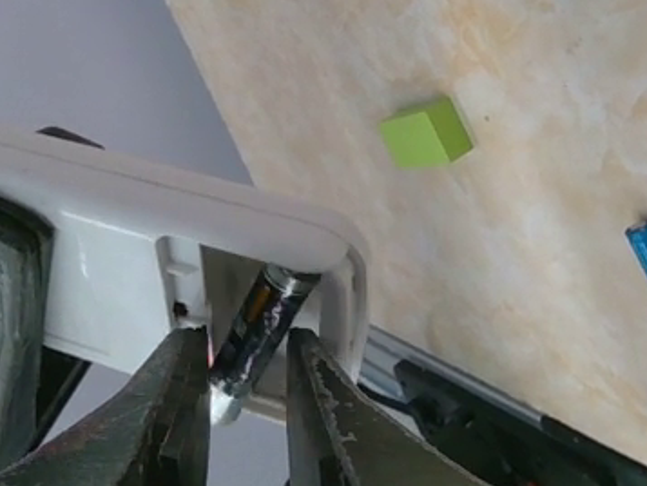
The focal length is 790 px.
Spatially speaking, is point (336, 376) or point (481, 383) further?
point (481, 383)

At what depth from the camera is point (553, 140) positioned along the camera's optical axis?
0.970 feet

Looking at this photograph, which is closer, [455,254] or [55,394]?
[55,394]

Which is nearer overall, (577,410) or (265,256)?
(265,256)

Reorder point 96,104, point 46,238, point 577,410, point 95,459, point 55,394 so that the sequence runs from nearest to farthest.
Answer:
point 95,459, point 46,238, point 55,394, point 577,410, point 96,104

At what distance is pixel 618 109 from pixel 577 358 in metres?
0.144

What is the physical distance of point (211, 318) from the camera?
14.5 cm

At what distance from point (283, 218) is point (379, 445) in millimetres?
51

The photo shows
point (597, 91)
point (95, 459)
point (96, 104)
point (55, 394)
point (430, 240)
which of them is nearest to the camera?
point (95, 459)

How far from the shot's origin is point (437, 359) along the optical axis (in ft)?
1.689

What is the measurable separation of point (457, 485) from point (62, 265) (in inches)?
3.76

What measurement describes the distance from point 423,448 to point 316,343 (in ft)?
0.137

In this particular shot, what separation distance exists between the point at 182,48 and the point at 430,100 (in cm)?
36.5

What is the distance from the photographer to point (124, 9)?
0.636 m

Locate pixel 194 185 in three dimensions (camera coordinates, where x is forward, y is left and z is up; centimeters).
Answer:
(13.5, 2.3, 1.0)

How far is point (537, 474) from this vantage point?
441 mm

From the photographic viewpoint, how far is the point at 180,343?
0.127 meters

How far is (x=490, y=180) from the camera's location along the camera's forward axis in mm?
347

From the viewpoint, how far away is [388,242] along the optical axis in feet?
1.572

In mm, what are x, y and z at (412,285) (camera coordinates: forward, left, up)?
(484, -53, -26)

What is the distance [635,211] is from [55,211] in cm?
21.2

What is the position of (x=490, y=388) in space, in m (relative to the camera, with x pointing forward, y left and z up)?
(0.468, -0.096, -0.085)

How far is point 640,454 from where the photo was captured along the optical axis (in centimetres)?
36.3
